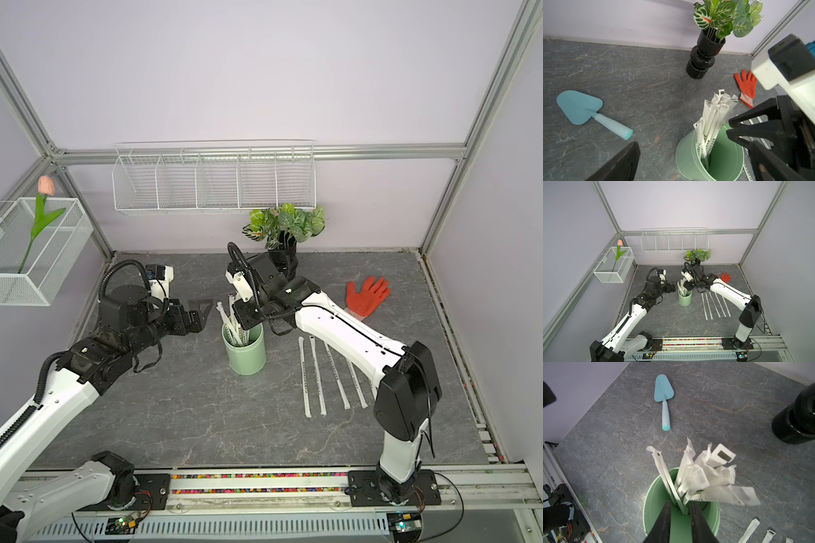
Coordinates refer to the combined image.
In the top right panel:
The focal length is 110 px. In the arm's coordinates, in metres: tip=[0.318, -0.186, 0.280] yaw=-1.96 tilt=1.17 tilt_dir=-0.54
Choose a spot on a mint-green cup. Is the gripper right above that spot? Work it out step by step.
Mint-green cup: at (691, 157)
Where the gripper would land: (656, 170)
Error right in the image ≈ 0.045 m
Error up in the image ≈ 0.011 m
Image right, in the arm's axes = (cos(yaw), sin(yaw)) = (cos(-1.96), sin(-1.96)) = (-0.379, -0.925)
Image up, in the arm's axes = (-sin(yaw), cos(yaw)) = (0.925, -0.379)
Move = error right × image right + error up × image up = 0.045 × (-0.379, -0.925) + 0.011 × (0.925, -0.379) = (-0.007, -0.046) m
Goal = tip + move = (0.318, -0.186) + (-0.007, -0.046) = (0.311, -0.232) m
Length of the move = √((-0.007)² + (-0.046)²) = 0.047 m
Lined up (within 0.02 m)? 0.047 ≥ 0.02, so no
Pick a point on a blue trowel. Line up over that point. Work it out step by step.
Blue trowel: at (579, 108)
Where the gripper would land: (656, 170)
Error right in the image ≈ -0.219 m
Error up in the image ≈ 0.118 m
Image right, in the arm's axes = (cos(yaw), sin(yaw)) = (cos(-1.96), sin(-1.96)) = (-0.379, -0.925)
Image up, in the arm's axes = (-sin(yaw), cos(yaw)) = (0.925, -0.379)
Move = error right × image right + error up × image up = -0.219 × (-0.379, -0.925) + 0.118 × (0.925, -0.379) = (0.192, 0.158) m
Goal = tip + move = (0.318, -0.186) + (0.192, 0.158) = (0.510, -0.028) m
Length of the move = √(0.192² + 0.158²) = 0.249 m
Already lined up (within 0.02 m)? 0.249 ≥ 0.02, so no
